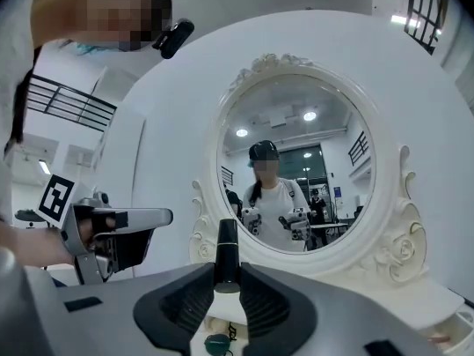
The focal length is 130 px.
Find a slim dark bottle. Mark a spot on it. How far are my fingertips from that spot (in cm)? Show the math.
Where the fingertips would meet: pixel (223, 260), depth ≈ 10.7 cm
Slim dark bottle: pixel (227, 239), depth ≈ 12.1 cm
Forward = object depth - fingertip depth = 12.1 - 10.7 = 1.4 cm
Right of the fingertips ≈ 0.3 cm
Down from the fingertips ≈ -1.4 cm
Straight-line distance = sqrt(forward^2 + right^2 + down^2) = sqrt(1.4^2 + 0.3^2 + (-1.4)^2) = 2.0 cm
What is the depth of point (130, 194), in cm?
80.2
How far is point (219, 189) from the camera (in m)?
0.417
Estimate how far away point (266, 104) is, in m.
0.399
